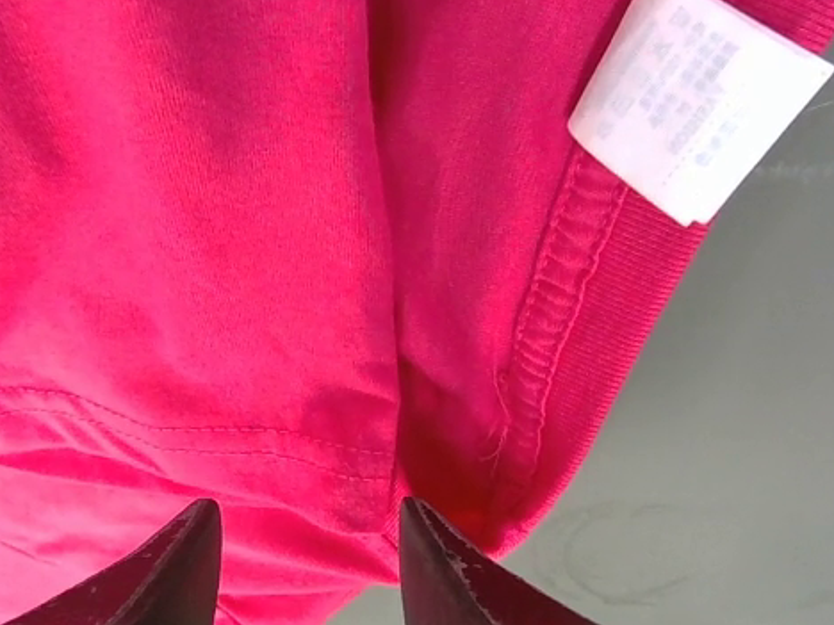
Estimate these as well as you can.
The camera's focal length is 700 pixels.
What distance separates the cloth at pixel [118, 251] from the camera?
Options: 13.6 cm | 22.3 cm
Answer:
13.6 cm
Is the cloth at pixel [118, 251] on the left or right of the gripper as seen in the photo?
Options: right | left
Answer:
left
